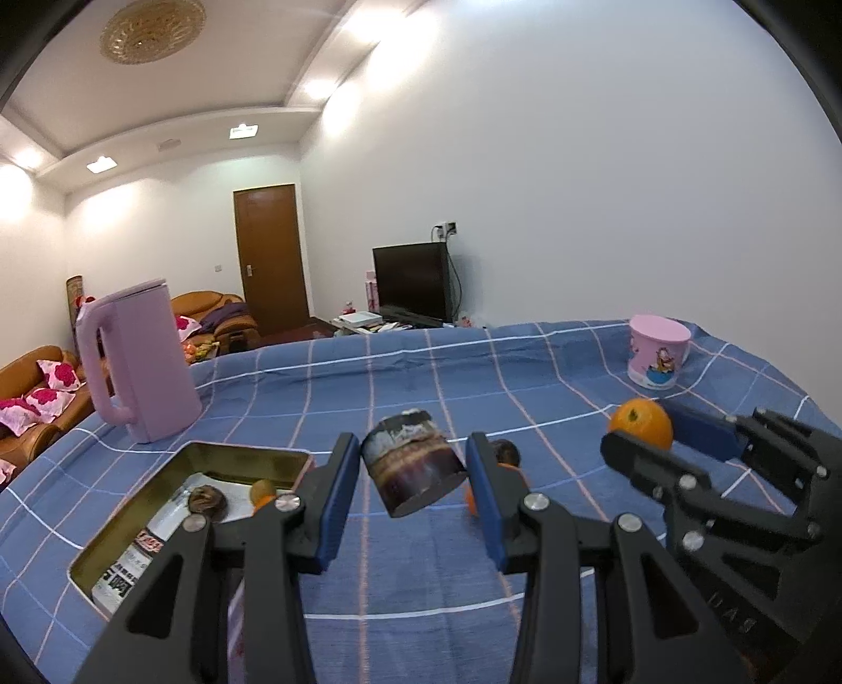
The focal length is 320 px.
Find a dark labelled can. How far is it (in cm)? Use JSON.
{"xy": [413, 466], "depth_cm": 10.4}
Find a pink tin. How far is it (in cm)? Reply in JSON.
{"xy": [659, 350], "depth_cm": 34.1}
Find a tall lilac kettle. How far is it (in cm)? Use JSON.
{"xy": [156, 393], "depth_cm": 34.0}
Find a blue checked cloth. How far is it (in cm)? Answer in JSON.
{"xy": [410, 599], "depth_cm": 15.7}
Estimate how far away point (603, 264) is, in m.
1.019
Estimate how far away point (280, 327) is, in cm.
426.6
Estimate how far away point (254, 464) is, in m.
0.256
